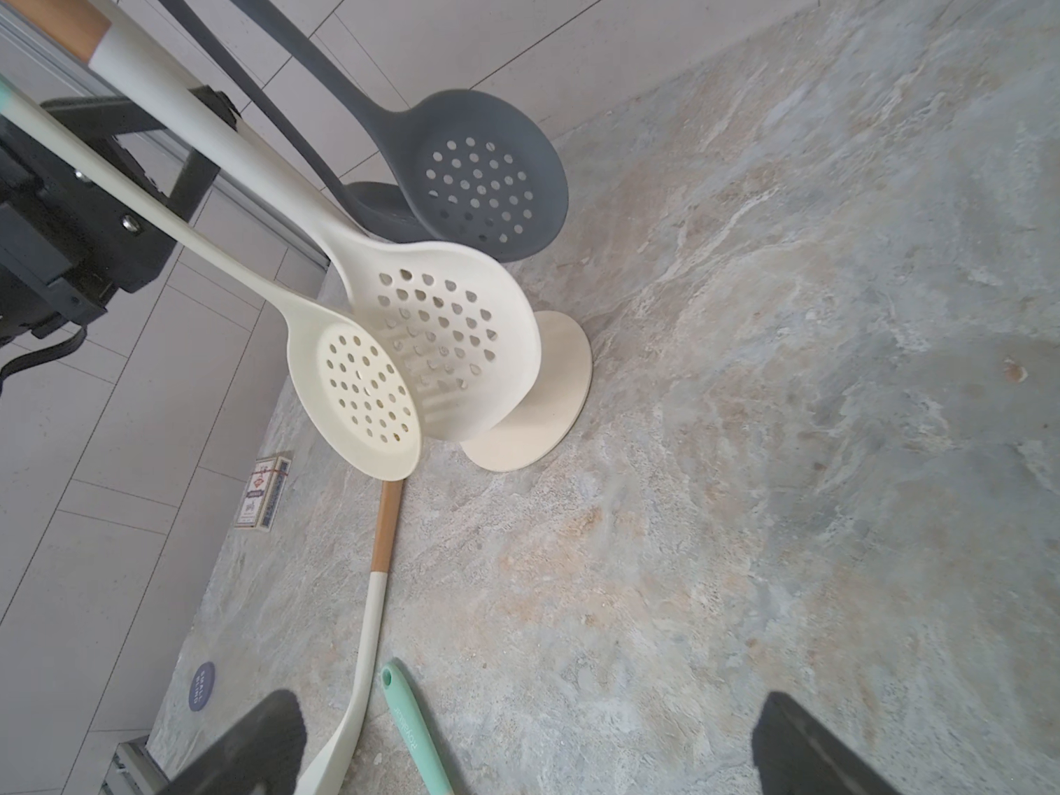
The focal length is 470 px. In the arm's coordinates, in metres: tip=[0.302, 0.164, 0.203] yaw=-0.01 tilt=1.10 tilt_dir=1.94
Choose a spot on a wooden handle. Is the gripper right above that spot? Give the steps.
Wooden handle: pixel (72, 33)
Going straight down, the gripper lands at: (758, 722)
Gap right in the picture ≈ -0.105 m
Gap up in the picture ≈ 0.186 m
Picture right, in the arm's axes = (cos(yaw), sin(yaw)) = (cos(-0.01), sin(-0.01)) = (1.000, -0.010)
Picture up, in the arm's axes = (-sin(yaw), cos(yaw)) = (0.010, 1.000)
Move = gap right · picture right + gap up · picture up = -0.105 · (1.000, -0.010) + 0.186 · (0.010, 1.000) = (-0.103, 0.187) m
Target = tip + move = (0.302, 0.164) + (-0.103, 0.187) = (0.199, 0.351) m
Distance to move = √((-0.103)² + 0.187²) = 0.213 m
Lined up (within 0.02 m)? 0.213 ≥ 0.02, so no
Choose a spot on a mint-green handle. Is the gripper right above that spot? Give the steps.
Mint-green handle: pixel (399, 695)
Going straight down, the gripper lands at: (758, 722)
Gap right in the picture ≈ -0.252 m
Gap up in the picture ≈ 0.016 m
Picture right, in the arm's axes = (cos(yaw), sin(yaw)) = (cos(-0.01), sin(-0.01)) = (1.000, -0.010)
Picture up, in the arm's axes = (-sin(yaw), cos(yaw)) = (0.010, 1.000)
Move = gap right · picture right + gap up · picture up = -0.252 · (1.000, -0.010) + 0.016 · (0.010, 1.000) = (-0.252, 0.019) m
Target = tip + move = (0.302, 0.164) + (-0.252, 0.019) = (0.050, 0.183) m
Distance to move = √((-0.252)² + 0.019²) = 0.253 m
Lined up (within 0.02 m)? 0.253 ≥ 0.02, so no
